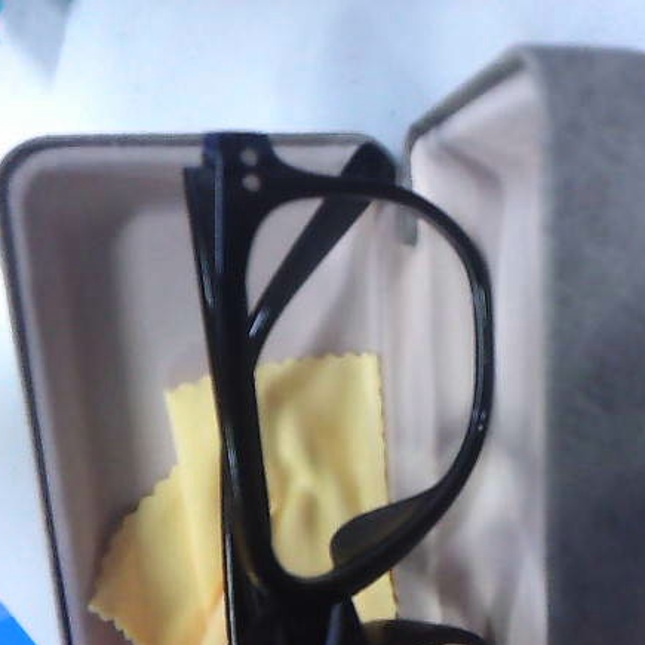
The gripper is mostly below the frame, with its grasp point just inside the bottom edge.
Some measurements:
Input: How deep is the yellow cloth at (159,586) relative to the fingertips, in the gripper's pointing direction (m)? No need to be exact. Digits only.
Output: 0.04
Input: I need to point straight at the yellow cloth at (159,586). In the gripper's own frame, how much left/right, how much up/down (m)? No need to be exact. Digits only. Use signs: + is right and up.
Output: (-0.04, -0.04)
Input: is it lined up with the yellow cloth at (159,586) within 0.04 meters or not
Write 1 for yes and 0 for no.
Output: 0
